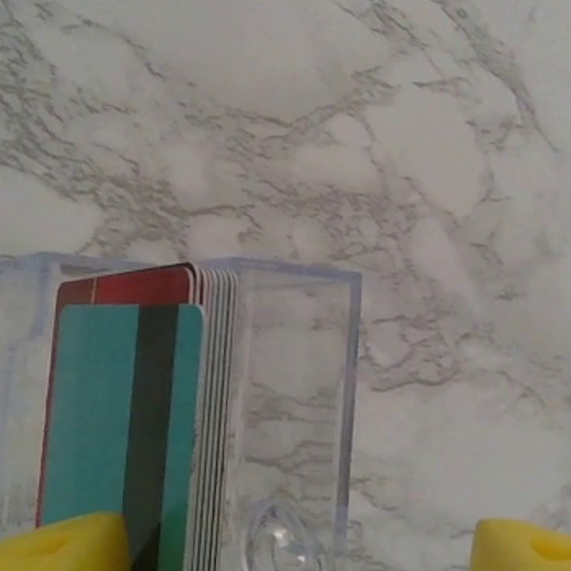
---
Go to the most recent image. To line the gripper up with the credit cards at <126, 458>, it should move 3 cm left and 1 cm up.
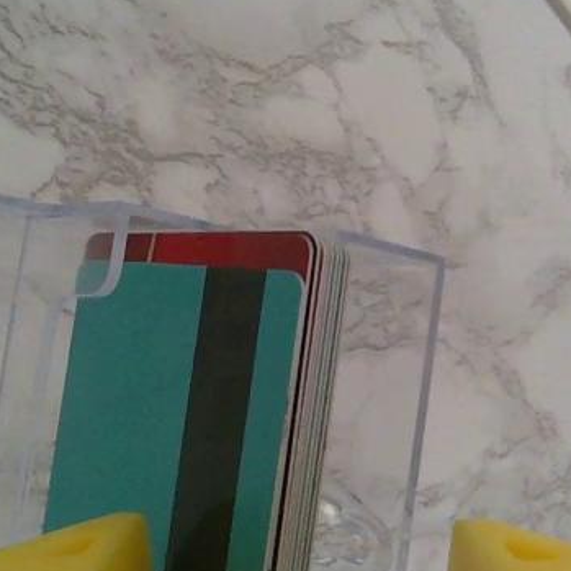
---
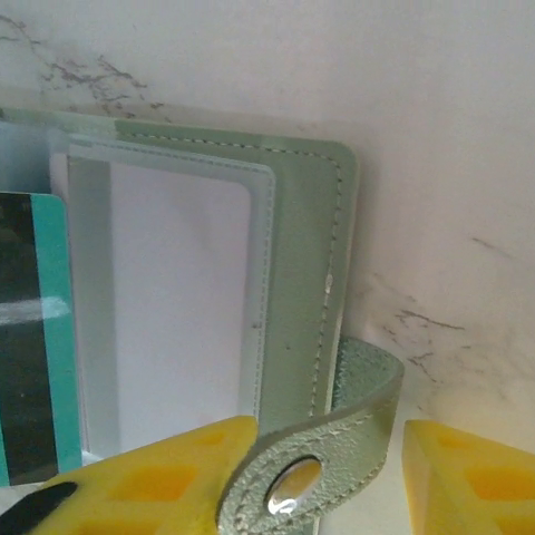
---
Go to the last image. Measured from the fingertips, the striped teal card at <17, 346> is 8 cm away.
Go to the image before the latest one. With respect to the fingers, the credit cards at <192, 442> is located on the left.
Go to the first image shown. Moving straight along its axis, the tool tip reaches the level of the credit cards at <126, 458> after 1 cm.
